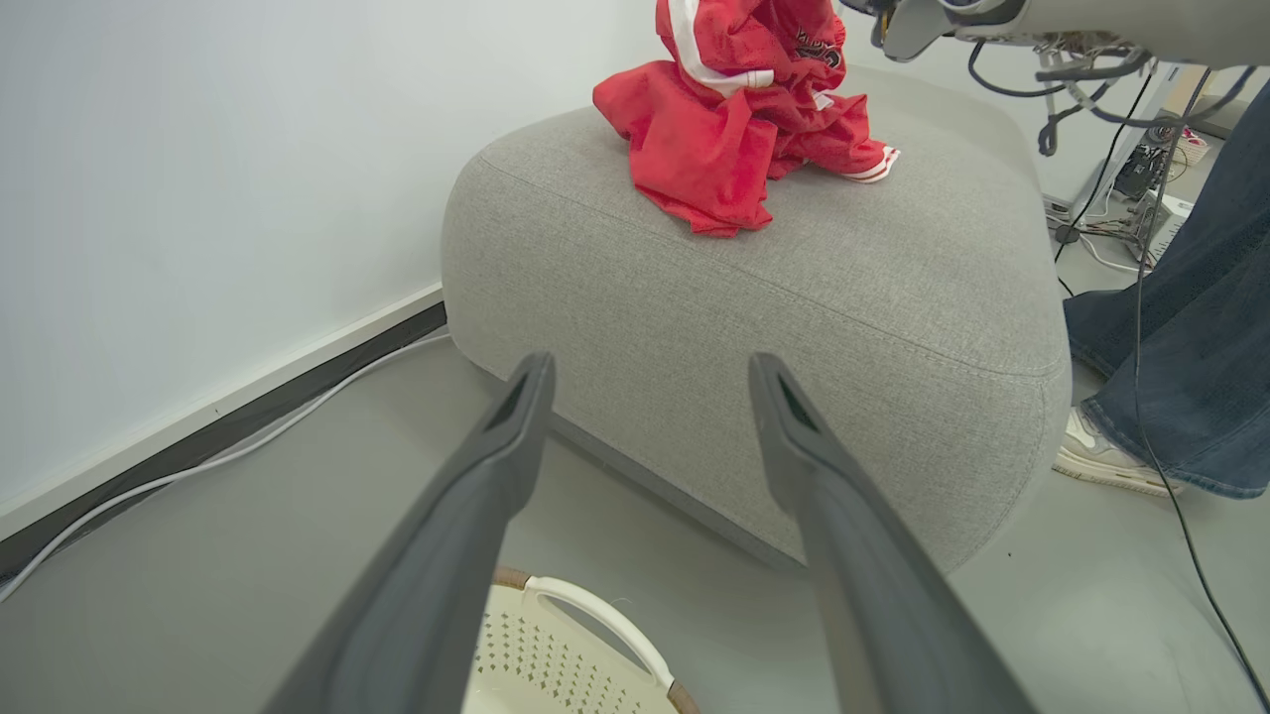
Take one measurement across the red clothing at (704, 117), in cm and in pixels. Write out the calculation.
Physical size: about 16.6 cm
Edge pixels: (628, 151), (843, 57)
Size in the image = sqrt((843 - 628)^2 + (151 - 57)^2) = 235 px
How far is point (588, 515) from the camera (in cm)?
48.7
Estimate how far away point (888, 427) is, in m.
0.30
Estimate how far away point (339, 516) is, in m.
0.45
